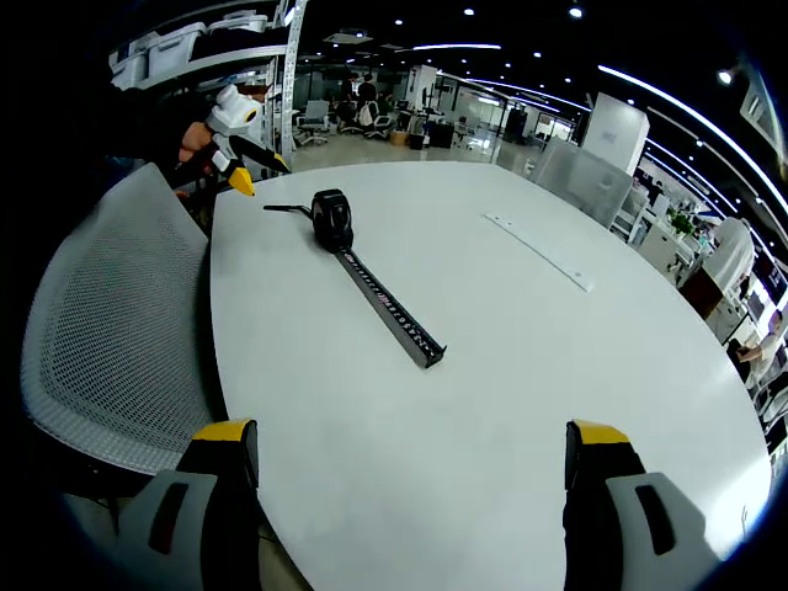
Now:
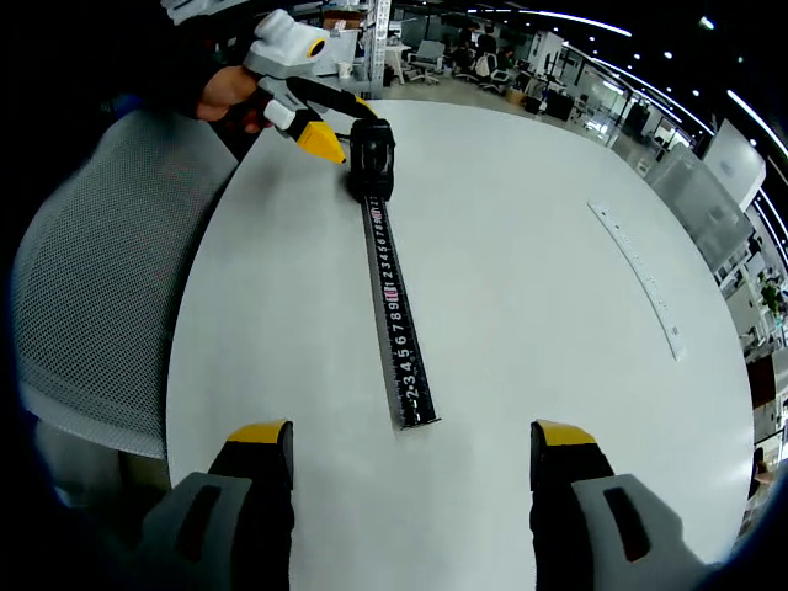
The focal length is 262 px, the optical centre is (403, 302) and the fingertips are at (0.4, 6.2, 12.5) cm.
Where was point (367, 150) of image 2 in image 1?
[335, 213]
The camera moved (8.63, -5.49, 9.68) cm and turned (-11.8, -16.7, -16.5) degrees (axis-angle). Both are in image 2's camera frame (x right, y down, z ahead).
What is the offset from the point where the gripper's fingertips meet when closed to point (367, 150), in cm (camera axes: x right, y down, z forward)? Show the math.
Same point in image 1: (335, 213)
Lens distortion: large, but it mostly cancels out here
With the camera's turn undone = (335, 213) rotated by (11.8, 16.7, 16.5) degrees = (448, 144)
Disparity in x = 448 - 367 = 81 px
Pixels from centre = 448 - 403 = 45 px
Depth = (focal length * move right - pixels from centre * move ahead) / disparity = (262 * 8.63 - 45 * 9.68) / 81 = (2261.06 - 435.6) / 81 = 1825.46 / 81 = 22.5 cm
Right of the camera ~ -3.5 cm
Down from the camera ~ -14.9 cm
From the fingertips = (right, down, depth) - fingertips = (-3.5, -14.9, 22.5) - (0.4, 6.2, 12.5) = (-3.9, -21.1, 10.0) cm
Between the fingers? no
